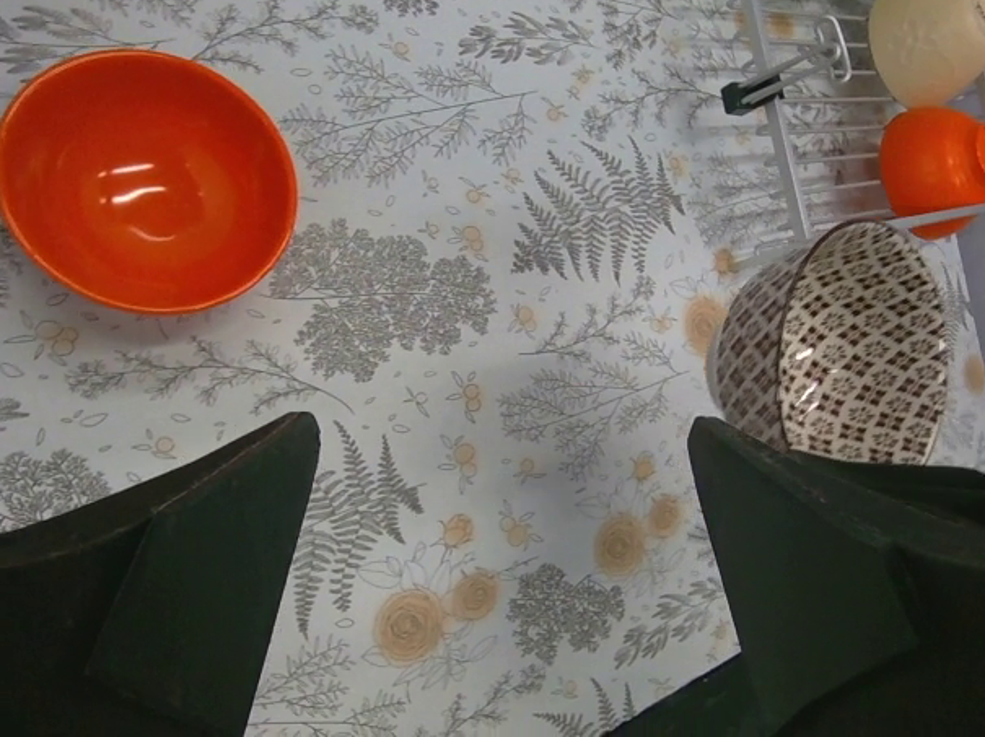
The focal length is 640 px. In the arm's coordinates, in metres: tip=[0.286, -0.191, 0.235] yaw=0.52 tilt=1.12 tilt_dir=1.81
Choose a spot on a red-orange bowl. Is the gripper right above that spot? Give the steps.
Red-orange bowl: pixel (150, 183)
Spot straight below the gripper: (305, 444)
Gap right in the image ≈ -0.081 m
Gap up in the image ≈ 0.118 m
Image right, in the arm's axes = (cos(yaw), sin(yaw)) = (cos(0.52), sin(0.52)) = (0.868, 0.497)
Image up, in the arm's axes = (-sin(yaw), cos(yaw)) = (-0.497, 0.868)
Move = gap right × image right + gap up × image up = -0.081 × (0.868, 0.497) + 0.118 × (-0.497, 0.868) = (-0.129, 0.062) m
Goal = tip + move = (0.286, -0.191) + (-0.129, 0.062) = (0.157, -0.129) m
Length of the move = √((-0.129)² + 0.062²) = 0.143 m
Lined up (within 0.02 m)? 0.143 ≥ 0.02, so no
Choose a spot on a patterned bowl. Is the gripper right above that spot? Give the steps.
Patterned bowl: pixel (831, 361)
Spot straight below the gripper: (305, 444)
Gap right in the image ≈ 0.201 m
Gap up in the image ≈ 0.038 m
Image right, in the arm's axes = (cos(yaw), sin(yaw)) = (cos(0.52), sin(0.52)) = (0.868, 0.497)
Image up, in the arm's axes = (-sin(yaw), cos(yaw)) = (-0.497, 0.868)
Move = gap right × image right + gap up × image up = 0.201 × (0.868, 0.497) + 0.038 × (-0.497, 0.868) = (0.156, 0.133) m
Goal = tip + move = (0.286, -0.191) + (0.156, 0.133) = (0.442, -0.058) m
Length of the move = √(0.156² + 0.133²) = 0.205 m
Lined up (within 0.02 m)? 0.205 ≥ 0.02, so no
